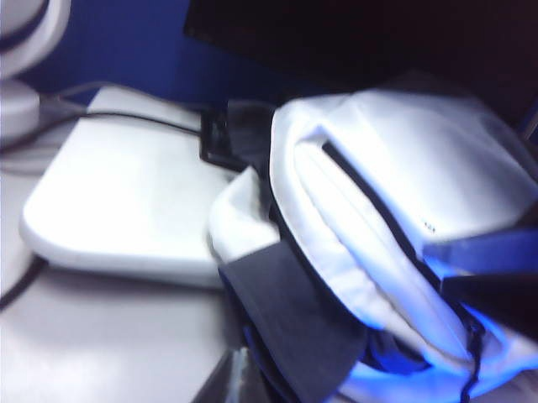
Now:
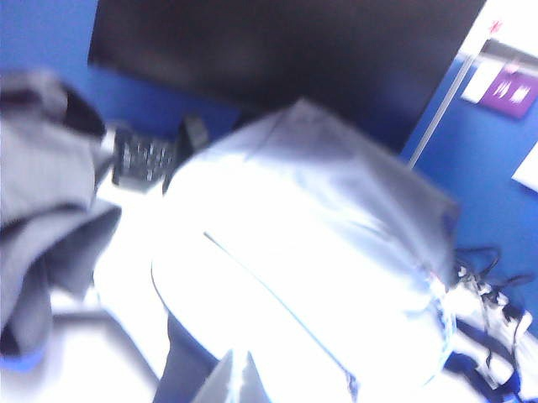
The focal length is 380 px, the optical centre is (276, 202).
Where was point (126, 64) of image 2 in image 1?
[221, 35]
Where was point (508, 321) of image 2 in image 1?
out of view
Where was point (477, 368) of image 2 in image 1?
out of view
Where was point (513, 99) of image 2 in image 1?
out of view
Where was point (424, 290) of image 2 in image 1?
out of view
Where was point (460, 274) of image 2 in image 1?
out of view
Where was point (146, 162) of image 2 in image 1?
hidden
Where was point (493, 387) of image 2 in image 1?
out of view
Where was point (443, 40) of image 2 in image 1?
out of view
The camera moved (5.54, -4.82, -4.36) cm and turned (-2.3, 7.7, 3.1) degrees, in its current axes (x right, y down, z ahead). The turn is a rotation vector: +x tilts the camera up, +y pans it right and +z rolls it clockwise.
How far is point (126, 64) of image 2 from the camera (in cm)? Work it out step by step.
Same point in image 1: (221, 35)
Lens distortion: small
Corrected for the turn = (221, 35) rotated by (2.3, -7.7, -3.1) degrees = (156, 16)
Parallax in y = 16 - 64 = -48 px
Pixels from centre = 16 - 202 = -186 px
Depth = (focal length × move down - pixels from centre × move ahead) / parallax = (380 × (-4.82) - (-186) × (-4.36)) / (-48) = (-1831.6 - 810.96) / (-48) = -2642.56 / (-48) = 55.1 cm
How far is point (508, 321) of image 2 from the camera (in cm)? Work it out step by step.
Same point in image 1: out of view, so can't triangulate
Estimated depth ≈ 72.1 cm
